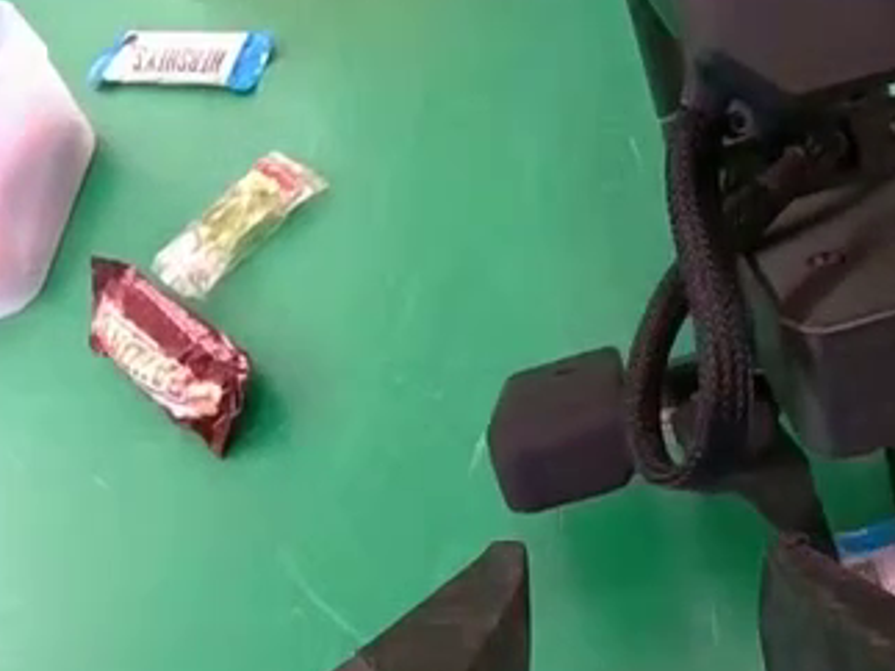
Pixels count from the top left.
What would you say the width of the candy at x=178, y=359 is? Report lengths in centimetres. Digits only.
3.2
